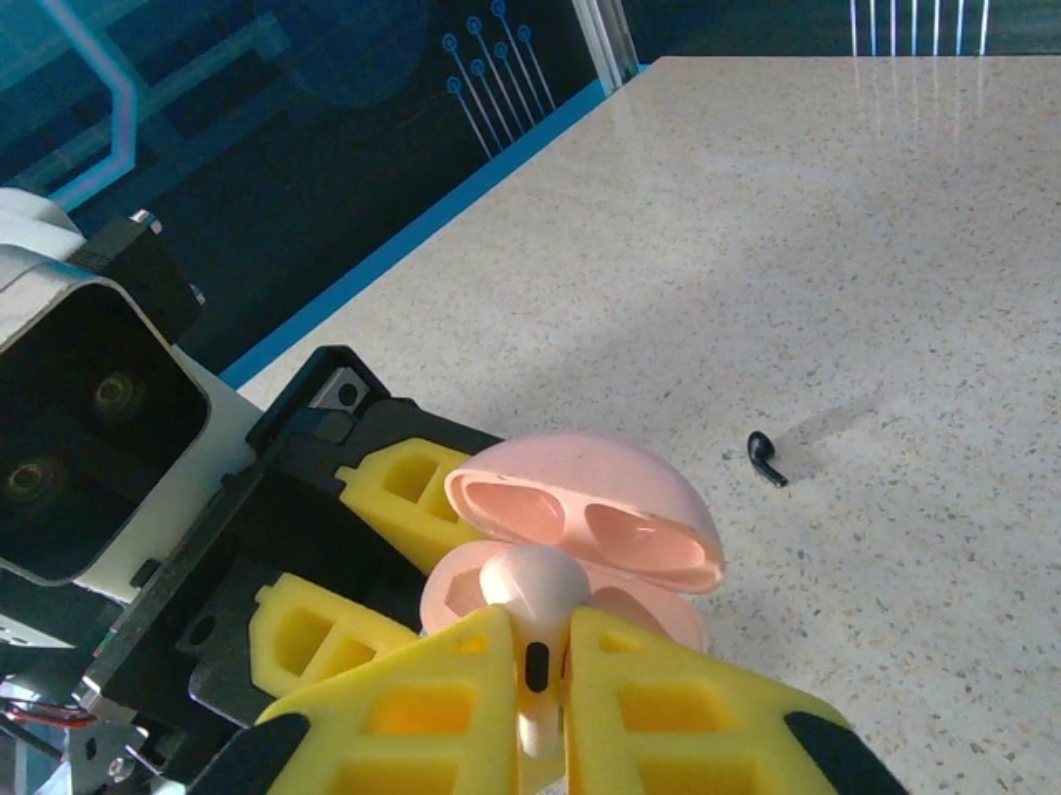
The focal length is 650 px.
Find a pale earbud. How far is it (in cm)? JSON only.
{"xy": [539, 583], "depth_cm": 8.7}
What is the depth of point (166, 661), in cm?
12.6
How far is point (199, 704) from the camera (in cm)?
13.1
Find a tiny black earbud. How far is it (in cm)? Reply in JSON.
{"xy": [760, 448], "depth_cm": 34.5}
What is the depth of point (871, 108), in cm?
53.3
